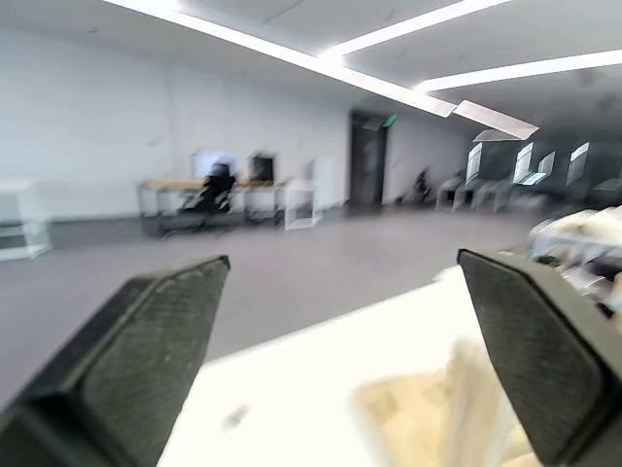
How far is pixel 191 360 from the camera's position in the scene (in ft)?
0.252

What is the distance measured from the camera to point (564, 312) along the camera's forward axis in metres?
0.059

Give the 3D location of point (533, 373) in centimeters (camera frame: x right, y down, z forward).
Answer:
(4.7, 2.8, 6.5)

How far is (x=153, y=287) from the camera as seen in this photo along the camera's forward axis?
64mm

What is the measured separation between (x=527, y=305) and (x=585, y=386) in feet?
0.061

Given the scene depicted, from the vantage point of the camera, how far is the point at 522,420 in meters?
0.070

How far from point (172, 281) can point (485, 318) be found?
0.277 ft

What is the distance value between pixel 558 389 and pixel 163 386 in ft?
0.271

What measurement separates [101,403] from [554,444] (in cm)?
8.6

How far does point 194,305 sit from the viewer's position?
3.08 inches

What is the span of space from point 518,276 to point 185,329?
8.2cm

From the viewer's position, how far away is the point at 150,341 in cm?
6.1

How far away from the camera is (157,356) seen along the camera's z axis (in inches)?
2.50

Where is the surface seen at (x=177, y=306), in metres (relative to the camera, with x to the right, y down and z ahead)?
(-0.034, 0.014, 0.070)

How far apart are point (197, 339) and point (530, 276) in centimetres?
8.4

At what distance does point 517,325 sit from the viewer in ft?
0.229

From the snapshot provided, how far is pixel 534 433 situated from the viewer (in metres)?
0.066

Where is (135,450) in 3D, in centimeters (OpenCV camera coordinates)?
(-3.6, 4.0, 5.7)
